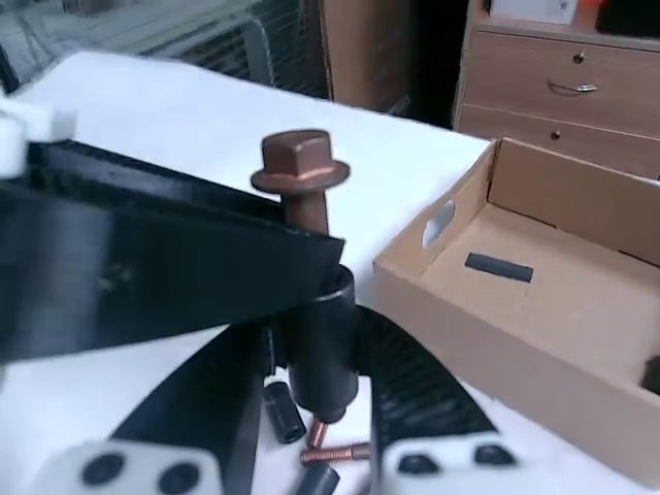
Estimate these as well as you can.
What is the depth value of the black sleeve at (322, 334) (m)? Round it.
0.12
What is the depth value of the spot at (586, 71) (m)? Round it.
1.23
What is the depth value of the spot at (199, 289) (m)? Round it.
0.08
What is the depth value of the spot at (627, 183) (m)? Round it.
0.35
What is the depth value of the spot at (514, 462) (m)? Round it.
0.08
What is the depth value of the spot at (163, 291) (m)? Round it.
0.07
